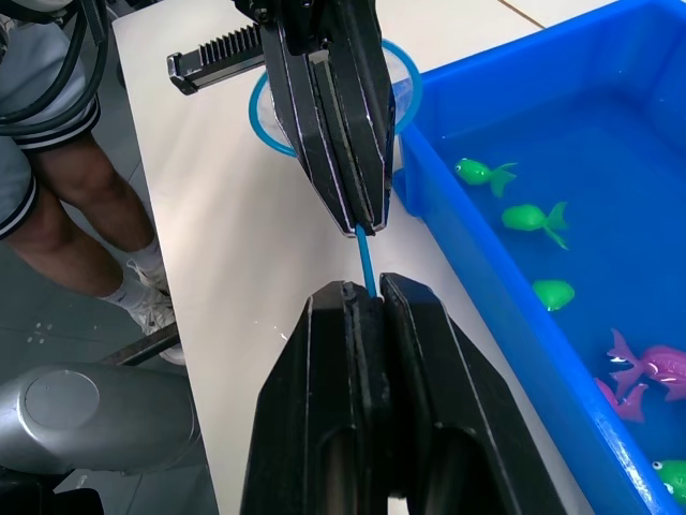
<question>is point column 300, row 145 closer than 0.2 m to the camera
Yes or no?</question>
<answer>Yes.</answer>
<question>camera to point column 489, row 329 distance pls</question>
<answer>0.227 m.</answer>
